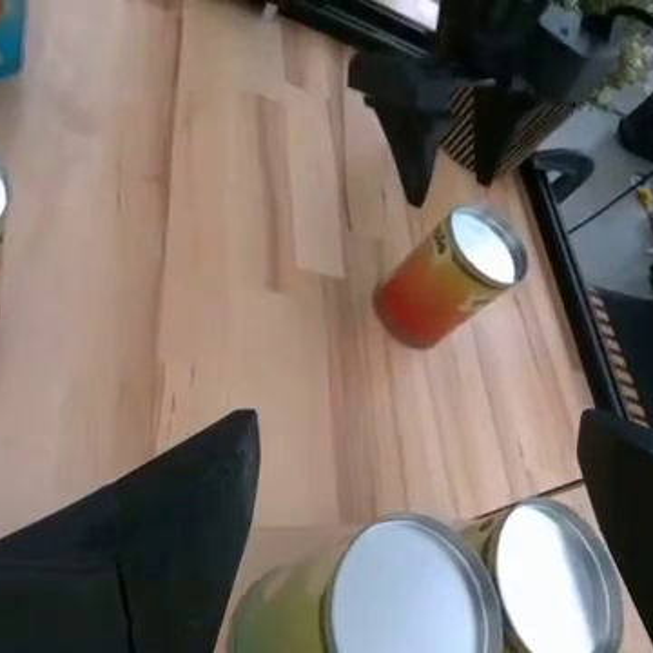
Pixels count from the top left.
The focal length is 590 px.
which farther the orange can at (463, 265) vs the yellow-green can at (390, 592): The orange can
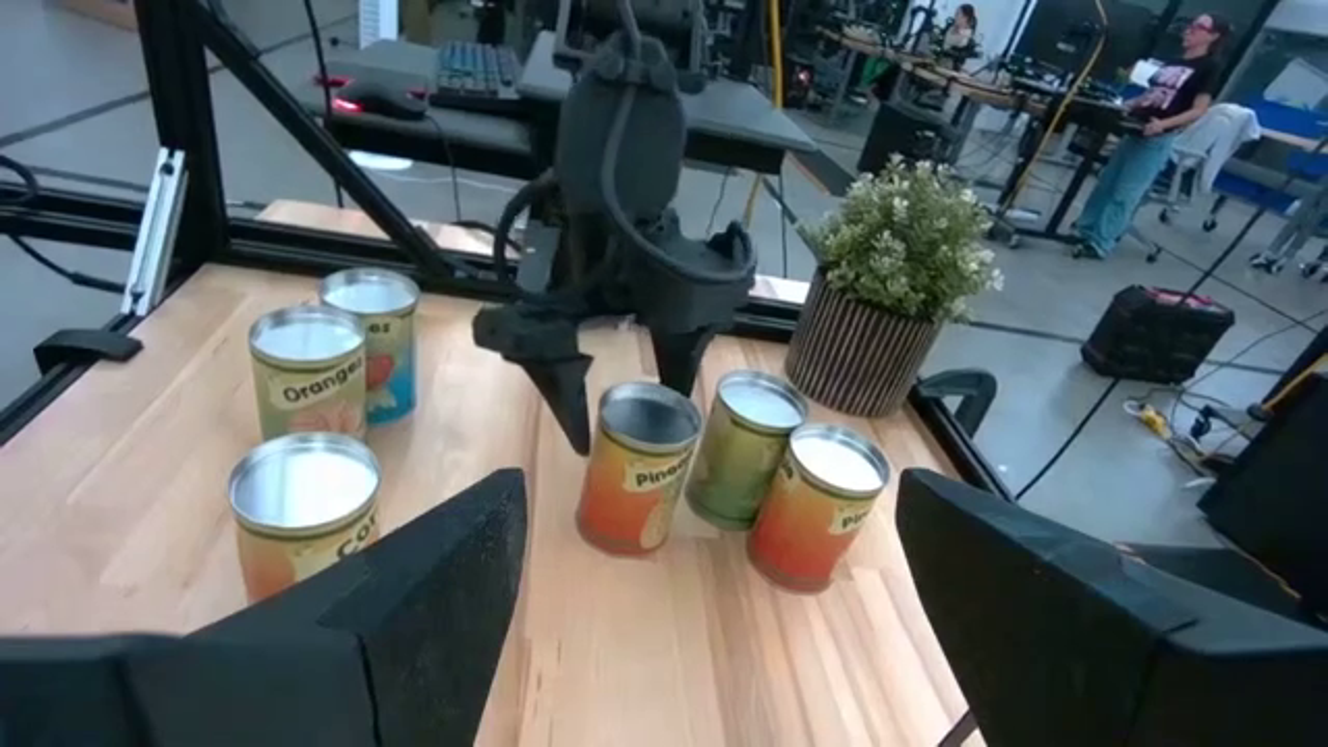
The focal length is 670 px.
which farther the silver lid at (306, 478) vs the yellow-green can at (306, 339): The yellow-green can
